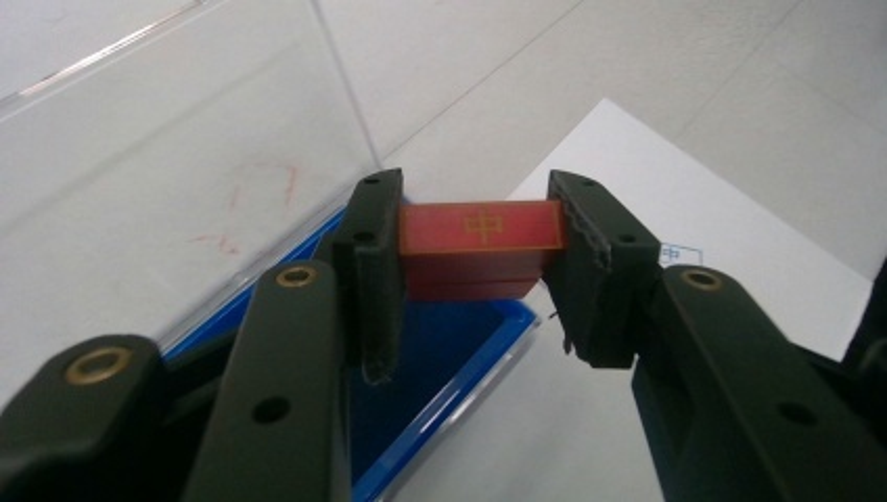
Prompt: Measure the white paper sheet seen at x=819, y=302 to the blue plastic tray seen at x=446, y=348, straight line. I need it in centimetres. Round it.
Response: 17 centimetres

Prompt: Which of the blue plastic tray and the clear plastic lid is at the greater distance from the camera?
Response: the clear plastic lid

